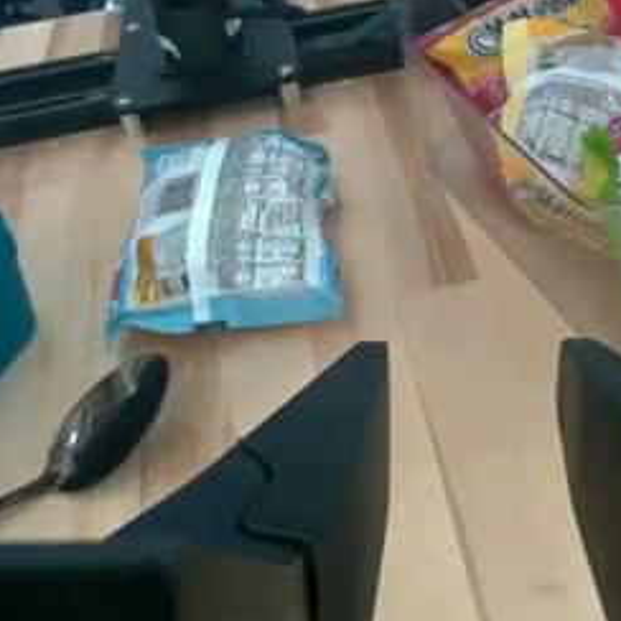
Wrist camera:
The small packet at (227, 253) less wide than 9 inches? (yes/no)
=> Yes
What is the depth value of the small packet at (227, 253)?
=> 15.5 inches.
